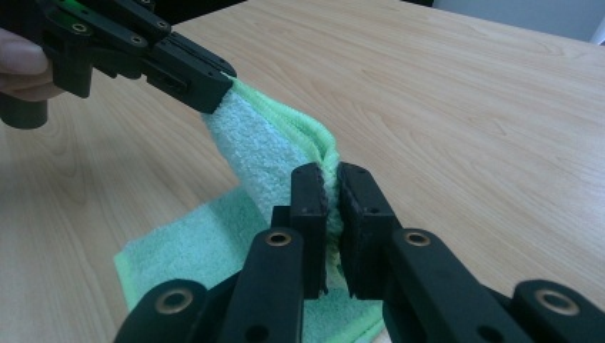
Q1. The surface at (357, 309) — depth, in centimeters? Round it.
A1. About 16 cm

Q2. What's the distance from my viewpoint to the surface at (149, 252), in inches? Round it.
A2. About 7 in

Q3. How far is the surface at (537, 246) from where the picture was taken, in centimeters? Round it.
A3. About 18 cm

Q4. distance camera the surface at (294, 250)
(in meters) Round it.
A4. About 0.06 m

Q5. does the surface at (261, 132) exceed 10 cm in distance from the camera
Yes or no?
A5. Yes

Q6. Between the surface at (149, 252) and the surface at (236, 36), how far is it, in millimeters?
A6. About 349 mm

